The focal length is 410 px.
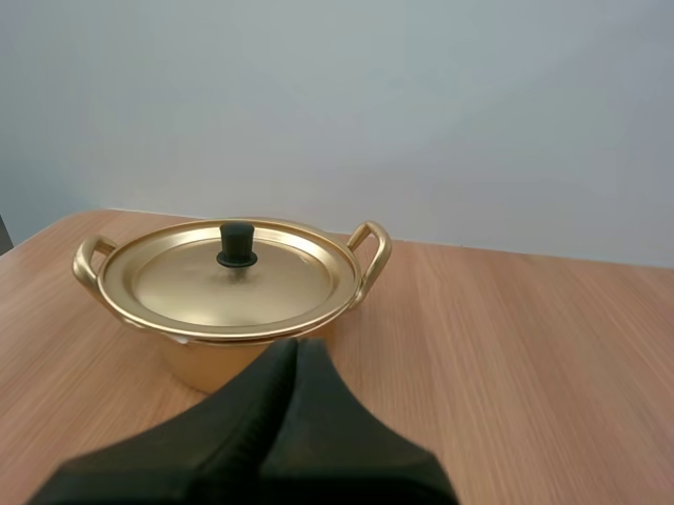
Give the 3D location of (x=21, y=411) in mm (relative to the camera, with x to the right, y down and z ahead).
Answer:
(-204, 102, 257)

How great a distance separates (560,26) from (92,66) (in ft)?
1.537

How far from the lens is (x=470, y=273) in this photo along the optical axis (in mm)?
448

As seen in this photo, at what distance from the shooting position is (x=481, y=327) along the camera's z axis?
36.6 cm

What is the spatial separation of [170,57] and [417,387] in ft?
1.291

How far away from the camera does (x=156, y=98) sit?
1.431 ft

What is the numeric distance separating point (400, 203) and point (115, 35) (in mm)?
344

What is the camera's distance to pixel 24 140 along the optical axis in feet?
1.544

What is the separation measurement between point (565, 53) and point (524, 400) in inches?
12.81

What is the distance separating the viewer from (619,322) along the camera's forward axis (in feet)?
1.283

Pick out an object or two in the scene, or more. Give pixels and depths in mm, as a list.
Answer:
- gold pot (195,363): 258 mm

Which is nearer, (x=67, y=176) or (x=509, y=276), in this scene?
(x=509, y=276)

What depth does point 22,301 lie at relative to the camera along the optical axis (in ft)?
1.144

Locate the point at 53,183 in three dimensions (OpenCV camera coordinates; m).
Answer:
(-0.357, -0.084, 0.497)

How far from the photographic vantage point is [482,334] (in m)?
0.359

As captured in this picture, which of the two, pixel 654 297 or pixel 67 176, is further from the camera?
pixel 67 176

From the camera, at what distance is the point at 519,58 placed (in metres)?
0.395

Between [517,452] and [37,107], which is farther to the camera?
[37,107]
